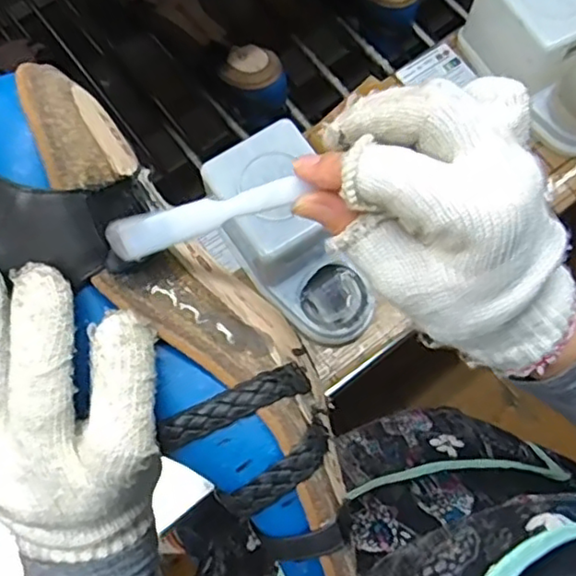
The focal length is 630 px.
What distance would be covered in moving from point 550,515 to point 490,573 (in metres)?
0.032

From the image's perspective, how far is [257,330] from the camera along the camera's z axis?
0.257 m

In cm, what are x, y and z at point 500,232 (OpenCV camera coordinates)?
(7.7, -2.0, 22.6)

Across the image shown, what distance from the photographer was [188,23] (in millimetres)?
708

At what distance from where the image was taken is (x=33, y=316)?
223 mm

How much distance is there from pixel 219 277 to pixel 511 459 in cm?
27.1

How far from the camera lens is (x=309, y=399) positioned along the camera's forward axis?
0.256m

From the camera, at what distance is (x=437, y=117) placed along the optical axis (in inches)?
8.91

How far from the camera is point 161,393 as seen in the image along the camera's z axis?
242 mm

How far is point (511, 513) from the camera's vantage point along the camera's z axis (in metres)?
0.234

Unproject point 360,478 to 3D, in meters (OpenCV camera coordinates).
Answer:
(0.050, 0.129, 0.427)

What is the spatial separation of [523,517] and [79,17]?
1.221 meters

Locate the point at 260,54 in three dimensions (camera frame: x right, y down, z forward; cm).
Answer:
(-2.9, -25.6, 69.4)

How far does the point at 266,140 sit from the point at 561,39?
303mm

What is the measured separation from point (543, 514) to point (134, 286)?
171 mm

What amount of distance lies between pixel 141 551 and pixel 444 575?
0.156 metres

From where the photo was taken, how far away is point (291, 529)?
245mm

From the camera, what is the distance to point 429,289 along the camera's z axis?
252mm
